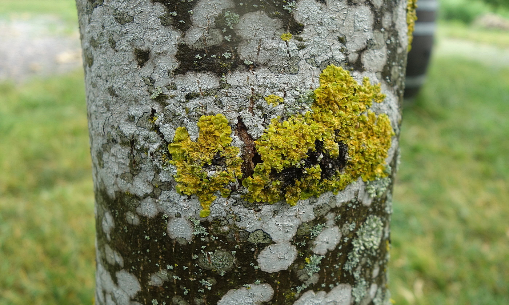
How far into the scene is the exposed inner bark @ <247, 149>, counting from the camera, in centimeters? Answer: 27.8 centimeters
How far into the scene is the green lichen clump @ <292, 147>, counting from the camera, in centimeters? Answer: 27.7 centimeters
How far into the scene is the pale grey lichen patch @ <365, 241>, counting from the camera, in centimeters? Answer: 32.5 centimeters
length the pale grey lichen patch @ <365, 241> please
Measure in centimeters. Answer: 4.2 centimeters
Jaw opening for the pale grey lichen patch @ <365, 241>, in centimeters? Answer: 1.7 centimeters
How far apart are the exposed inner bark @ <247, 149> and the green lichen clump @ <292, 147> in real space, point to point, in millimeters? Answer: 26 millimeters
